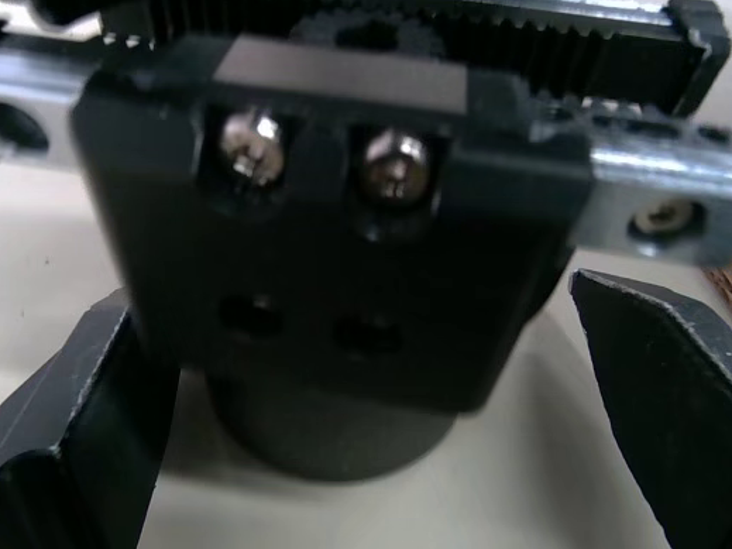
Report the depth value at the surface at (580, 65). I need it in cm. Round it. 6
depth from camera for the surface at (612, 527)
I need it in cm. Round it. 8
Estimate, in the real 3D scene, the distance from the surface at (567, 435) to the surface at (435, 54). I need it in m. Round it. 0.07
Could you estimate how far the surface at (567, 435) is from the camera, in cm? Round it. 9
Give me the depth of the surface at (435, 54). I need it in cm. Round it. 5
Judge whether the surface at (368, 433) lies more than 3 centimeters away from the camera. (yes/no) yes
